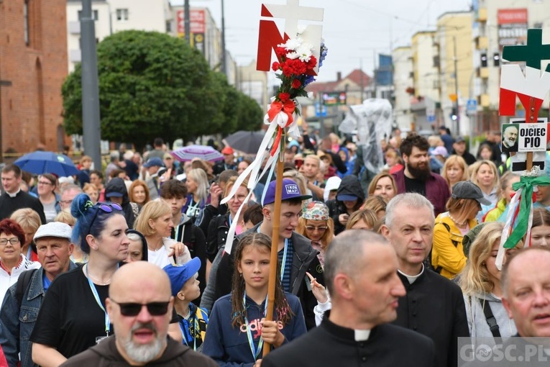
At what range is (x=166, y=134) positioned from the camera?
40.0m

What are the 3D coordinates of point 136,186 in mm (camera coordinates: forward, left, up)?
(12719, 1775, -32)

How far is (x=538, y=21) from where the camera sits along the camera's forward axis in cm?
7769

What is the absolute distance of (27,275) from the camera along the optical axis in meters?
6.55

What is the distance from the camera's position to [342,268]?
149 inches

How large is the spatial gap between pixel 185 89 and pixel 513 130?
34115mm

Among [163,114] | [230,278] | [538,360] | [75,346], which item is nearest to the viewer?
[538,360]

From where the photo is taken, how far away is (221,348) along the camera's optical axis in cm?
570

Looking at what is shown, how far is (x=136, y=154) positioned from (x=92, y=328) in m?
21.4

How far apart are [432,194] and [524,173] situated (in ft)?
14.8

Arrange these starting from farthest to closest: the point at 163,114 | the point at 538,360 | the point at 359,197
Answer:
the point at 163,114
the point at 359,197
the point at 538,360

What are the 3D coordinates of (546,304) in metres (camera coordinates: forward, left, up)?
(3.88, -1.06, -0.47)

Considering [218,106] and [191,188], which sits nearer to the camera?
[191,188]

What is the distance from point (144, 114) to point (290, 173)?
2863cm

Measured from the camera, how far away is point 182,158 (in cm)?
1891

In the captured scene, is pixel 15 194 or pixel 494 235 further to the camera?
pixel 15 194

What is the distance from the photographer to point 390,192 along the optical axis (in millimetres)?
10141

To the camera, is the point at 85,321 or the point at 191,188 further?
the point at 191,188

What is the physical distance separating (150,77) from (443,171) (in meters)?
28.6

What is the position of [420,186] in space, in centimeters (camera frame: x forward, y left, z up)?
(1089, -160, -3)

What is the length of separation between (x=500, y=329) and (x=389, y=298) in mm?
1974

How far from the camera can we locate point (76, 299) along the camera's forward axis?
5523 mm

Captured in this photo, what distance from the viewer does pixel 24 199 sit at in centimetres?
1245
